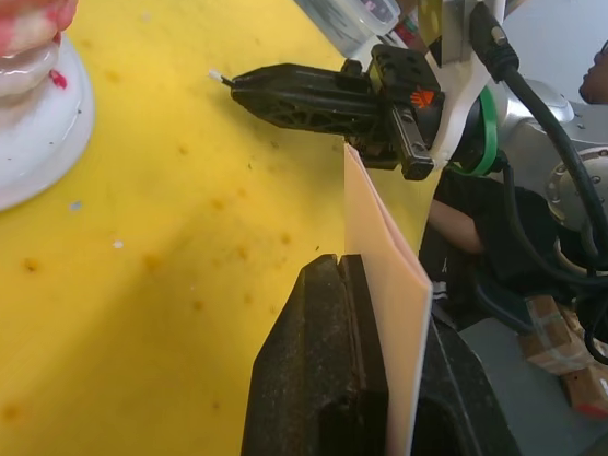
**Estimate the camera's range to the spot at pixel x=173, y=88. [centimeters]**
20.8

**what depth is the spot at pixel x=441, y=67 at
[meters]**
0.205

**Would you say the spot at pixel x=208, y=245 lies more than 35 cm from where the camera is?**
No

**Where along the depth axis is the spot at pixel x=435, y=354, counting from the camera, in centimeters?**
6.2

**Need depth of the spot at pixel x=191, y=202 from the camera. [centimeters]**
17.8

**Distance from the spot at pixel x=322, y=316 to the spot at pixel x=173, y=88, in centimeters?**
17.5

